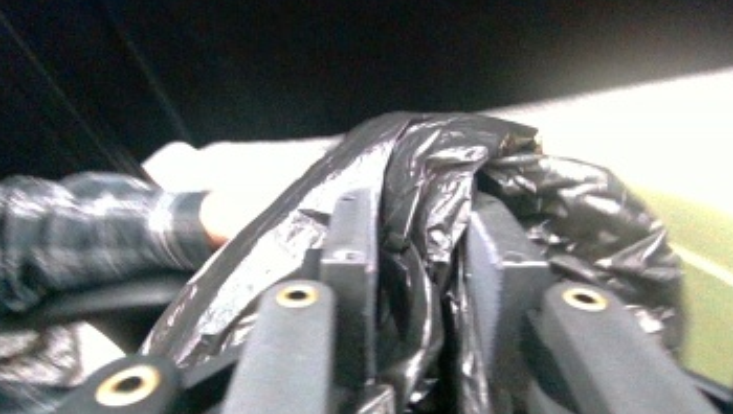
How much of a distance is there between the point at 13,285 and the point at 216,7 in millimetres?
891

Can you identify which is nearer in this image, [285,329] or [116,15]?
[285,329]

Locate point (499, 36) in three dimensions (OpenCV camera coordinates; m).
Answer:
(0.327, -0.419, 1.099)

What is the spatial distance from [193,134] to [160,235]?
44.35 inches

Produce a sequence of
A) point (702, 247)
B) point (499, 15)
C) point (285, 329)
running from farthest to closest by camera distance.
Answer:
point (499, 15), point (702, 247), point (285, 329)

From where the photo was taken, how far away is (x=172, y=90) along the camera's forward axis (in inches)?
51.43

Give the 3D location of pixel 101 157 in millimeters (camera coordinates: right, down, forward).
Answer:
(-721, -135, 1233)

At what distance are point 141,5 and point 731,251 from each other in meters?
1.289

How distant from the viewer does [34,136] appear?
1095 millimetres

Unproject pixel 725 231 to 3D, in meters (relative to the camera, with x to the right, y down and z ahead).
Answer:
(0.128, 0.009, 0.161)

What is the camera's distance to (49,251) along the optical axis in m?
0.409

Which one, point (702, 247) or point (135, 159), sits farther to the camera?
point (135, 159)

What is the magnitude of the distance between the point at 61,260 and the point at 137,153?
1063mm

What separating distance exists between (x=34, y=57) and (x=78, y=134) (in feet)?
0.687

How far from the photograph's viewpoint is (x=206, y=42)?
3.867ft

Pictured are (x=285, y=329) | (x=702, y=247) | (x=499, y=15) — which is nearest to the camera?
(x=285, y=329)

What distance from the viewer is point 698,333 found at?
7.28 inches

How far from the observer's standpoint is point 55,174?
1169 mm

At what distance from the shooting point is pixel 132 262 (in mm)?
413

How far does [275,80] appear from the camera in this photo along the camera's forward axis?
124.4 cm

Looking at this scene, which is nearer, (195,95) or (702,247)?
(702,247)

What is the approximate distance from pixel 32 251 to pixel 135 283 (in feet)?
0.295

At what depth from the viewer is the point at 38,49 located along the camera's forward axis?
1.034m
